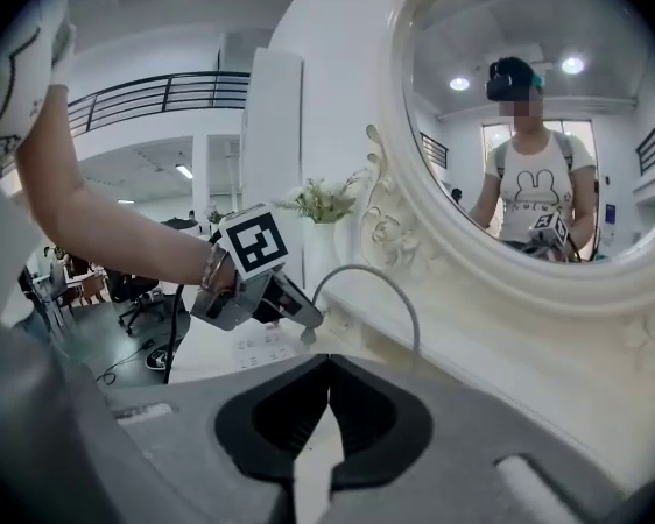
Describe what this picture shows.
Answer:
A gripper is in the foreground of a bright white room, with a person's arm holding a device that has a black-and-white marker cube, beside an ornate mirror reflecting a person in a headset.
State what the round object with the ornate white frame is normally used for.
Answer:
It is a mirror, used for looking at one's reflection.
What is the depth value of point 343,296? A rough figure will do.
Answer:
284 millimetres
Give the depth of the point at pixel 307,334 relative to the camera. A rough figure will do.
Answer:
264 millimetres
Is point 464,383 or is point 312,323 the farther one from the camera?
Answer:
point 312,323
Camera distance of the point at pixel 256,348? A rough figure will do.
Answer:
249 millimetres
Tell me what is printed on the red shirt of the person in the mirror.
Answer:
The shirt is white, with a bunny outline.
